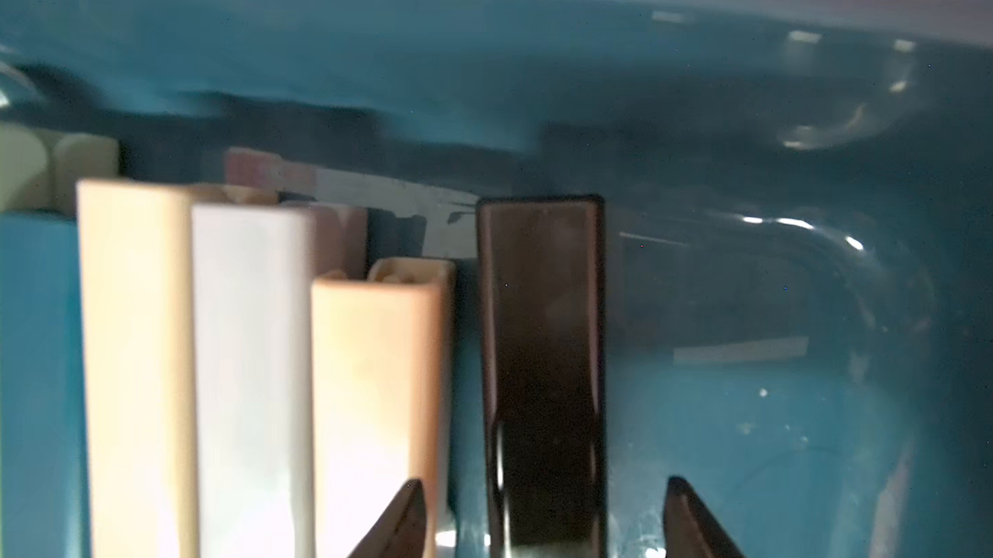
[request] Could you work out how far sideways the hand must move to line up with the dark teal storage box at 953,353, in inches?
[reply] Around 3.7in right.
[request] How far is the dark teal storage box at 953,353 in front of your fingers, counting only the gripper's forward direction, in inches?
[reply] Estimated 0.9in.
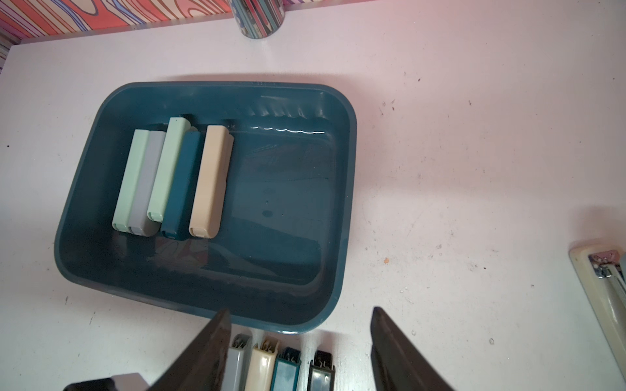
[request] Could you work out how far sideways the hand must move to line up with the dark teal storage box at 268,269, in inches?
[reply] Around 1.9in left.
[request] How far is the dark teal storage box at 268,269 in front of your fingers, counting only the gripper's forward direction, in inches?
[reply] Estimated 6.0in.
